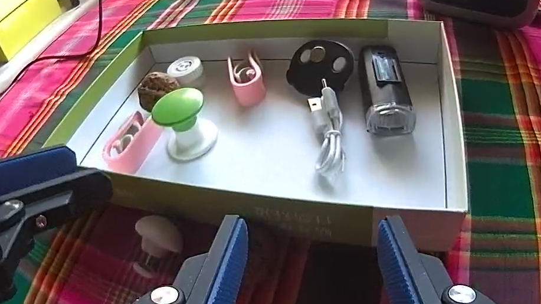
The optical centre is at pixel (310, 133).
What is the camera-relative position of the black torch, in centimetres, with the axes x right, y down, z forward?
(4.3, -2.3, 19.8)

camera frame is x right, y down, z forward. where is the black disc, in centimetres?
(0.8, -4.3, 22.9)

